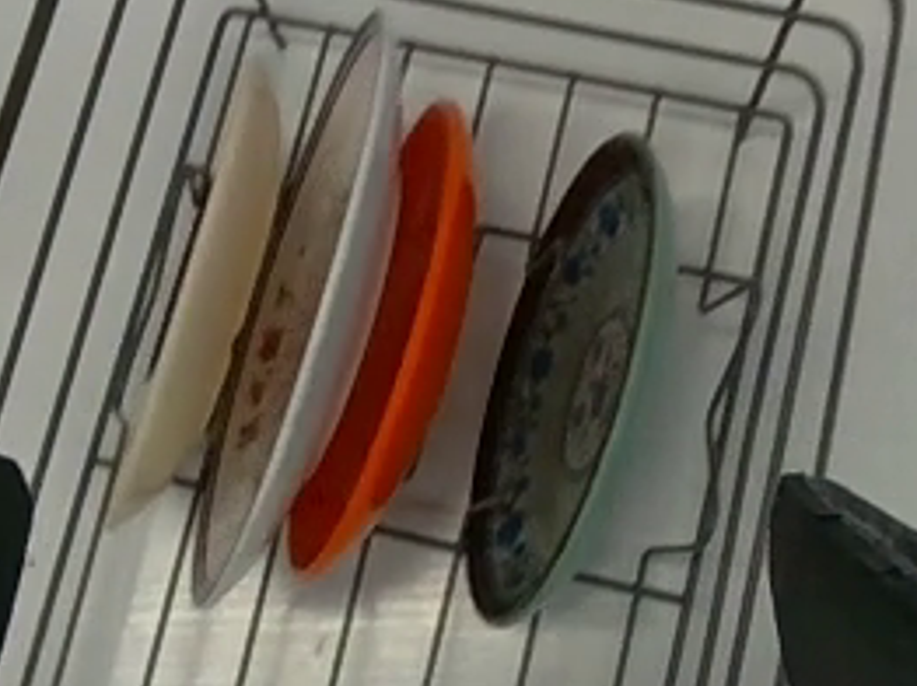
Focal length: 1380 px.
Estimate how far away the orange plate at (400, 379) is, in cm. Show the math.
Physical span ~ 12.8 cm
Edges: (334, 562), (466, 123)
Span in the image = sqrt((466 - 334)**2 + (562 - 123)**2) = 458 px
Depth = focal length * physical span / span in the image = 1380 * 12.8 / 458 = 38.6 cm
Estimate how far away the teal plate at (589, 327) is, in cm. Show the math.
Physical span ~ 14.8 cm
Edges: (493, 617), (647, 148)
Span in the image = sqrt((647 - 493)**2 + (617 - 148)**2) = 494 px
Depth = focal length * physical span / span in the image = 1380 * 14.8 / 494 = 41.3 cm
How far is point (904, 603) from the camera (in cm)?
10.4
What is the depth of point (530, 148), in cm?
50.2
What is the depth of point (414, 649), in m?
0.467
